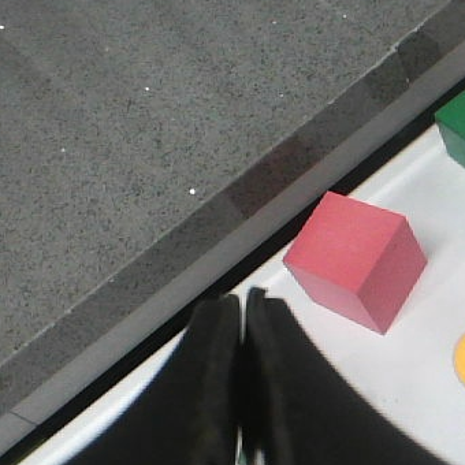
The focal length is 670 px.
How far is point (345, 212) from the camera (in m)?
0.439
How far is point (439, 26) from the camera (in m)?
0.462
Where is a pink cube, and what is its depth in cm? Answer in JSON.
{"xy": [356, 259], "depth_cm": 41.4}
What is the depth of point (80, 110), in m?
0.594
